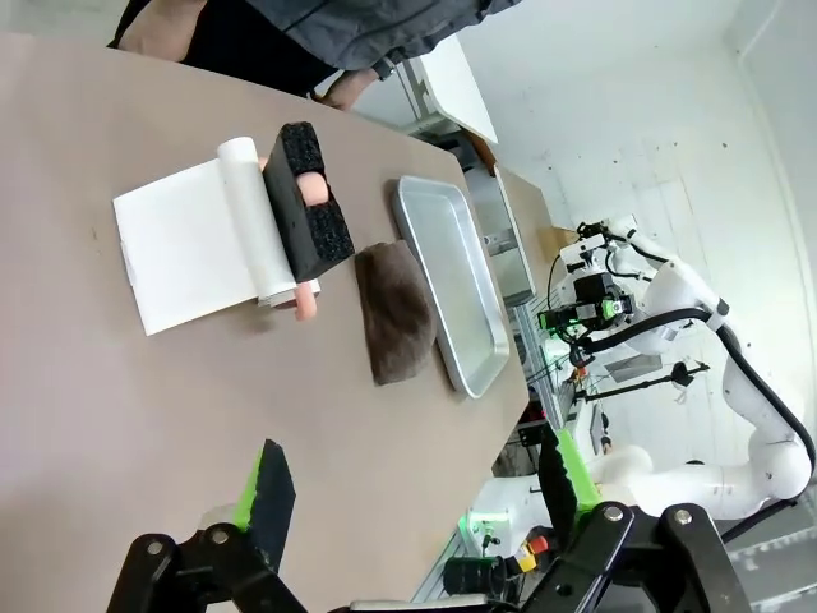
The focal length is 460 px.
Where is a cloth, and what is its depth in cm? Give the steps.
Location: (396, 294)
Opposite edges: (386, 244), (408, 377)
Apparent size = sqrt((408 - 386)**2 + (377 - 244)**2) = 135 px
Physical size ~ 15.6 cm
Distance = focal length * physical size / apparent size = 460 * 15.6 / 135 = 53.2 cm
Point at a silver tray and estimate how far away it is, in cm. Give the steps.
Location: (432, 213)
Opposite edges: (420, 179), (490, 383)
Apparent size = sqrt((490 - 420)**2 + (383 - 179)**2) = 216 px
Physical size ~ 36.8 cm
Distance = focal length * physical size / apparent size = 460 * 36.8 / 216 = 78.4 cm
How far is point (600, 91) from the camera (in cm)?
332.7
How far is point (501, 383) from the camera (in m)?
0.916
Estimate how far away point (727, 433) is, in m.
3.297
